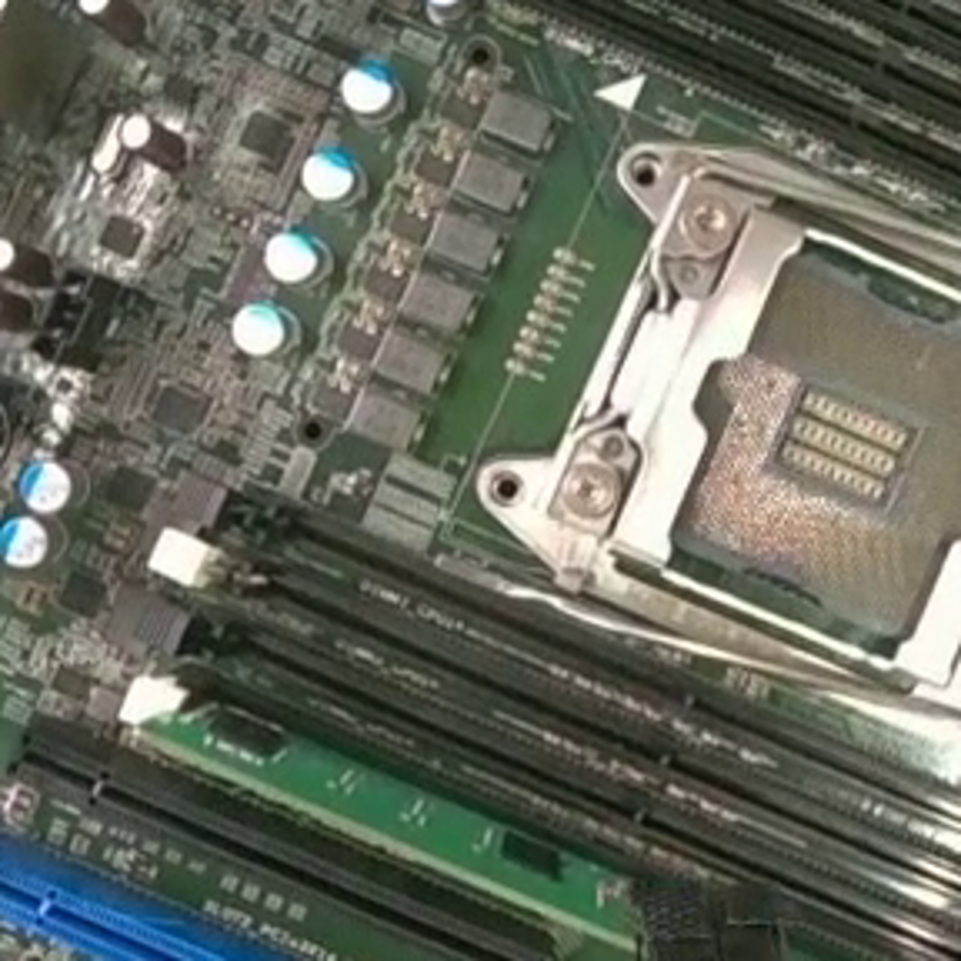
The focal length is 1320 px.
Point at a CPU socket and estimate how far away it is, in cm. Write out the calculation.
Position in the image: (842, 445)
Edges: (760, 667), (917, 220)
Apparent span = sqrt((917 - 760)**2 + (667 - 220)**2) = 474 px
Real span ~ 7.7 cm
Depth = focal length * real span / apparent span = 1320 * 7.7 / 474 = 21.4 cm
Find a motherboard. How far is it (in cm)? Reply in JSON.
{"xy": [622, 352], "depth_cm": 21.1}
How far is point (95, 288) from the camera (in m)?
0.206
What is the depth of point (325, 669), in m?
0.209
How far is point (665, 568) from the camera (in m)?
0.210
